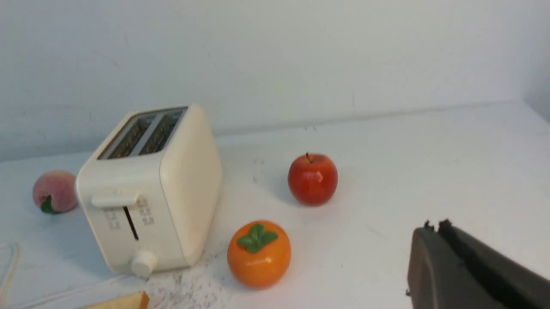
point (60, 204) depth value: 70.7 cm
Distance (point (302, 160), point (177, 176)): 20.0 cm
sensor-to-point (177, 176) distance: 48.3 cm
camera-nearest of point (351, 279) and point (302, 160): Point (351, 279)
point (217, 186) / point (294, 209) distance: 13.4 cm
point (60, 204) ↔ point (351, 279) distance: 53.9 cm
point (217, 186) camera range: 64.8 cm
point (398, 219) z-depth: 56.8 cm
